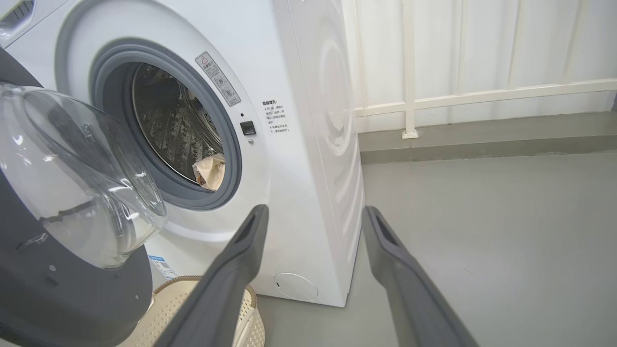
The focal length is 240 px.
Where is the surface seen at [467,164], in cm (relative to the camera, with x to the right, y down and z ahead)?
(65.2, -3.3, 96.5)

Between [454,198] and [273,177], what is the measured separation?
0.686 m

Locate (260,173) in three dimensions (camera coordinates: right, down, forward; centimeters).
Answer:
(-8.6, 0.2, 41.4)

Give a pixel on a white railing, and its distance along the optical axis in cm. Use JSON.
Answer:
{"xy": [409, 72], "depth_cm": 96.6}

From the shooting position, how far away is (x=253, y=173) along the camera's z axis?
0.420 metres

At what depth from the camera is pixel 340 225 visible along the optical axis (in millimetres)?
484

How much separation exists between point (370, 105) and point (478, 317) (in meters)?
0.888

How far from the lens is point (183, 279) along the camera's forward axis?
55.0 cm

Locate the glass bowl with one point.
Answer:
(73, 178)

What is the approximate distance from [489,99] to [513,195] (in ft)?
1.395

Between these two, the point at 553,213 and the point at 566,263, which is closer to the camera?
the point at 566,263

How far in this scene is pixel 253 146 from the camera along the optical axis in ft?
1.280

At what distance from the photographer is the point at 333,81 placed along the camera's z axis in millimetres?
479

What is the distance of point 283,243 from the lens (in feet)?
1.509

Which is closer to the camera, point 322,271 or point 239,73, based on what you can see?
point 239,73

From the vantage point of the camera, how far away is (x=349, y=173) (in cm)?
58.5

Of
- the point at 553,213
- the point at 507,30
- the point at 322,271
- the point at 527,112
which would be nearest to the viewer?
the point at 322,271

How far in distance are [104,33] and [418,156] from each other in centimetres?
105.6

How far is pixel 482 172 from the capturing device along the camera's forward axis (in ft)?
2.909
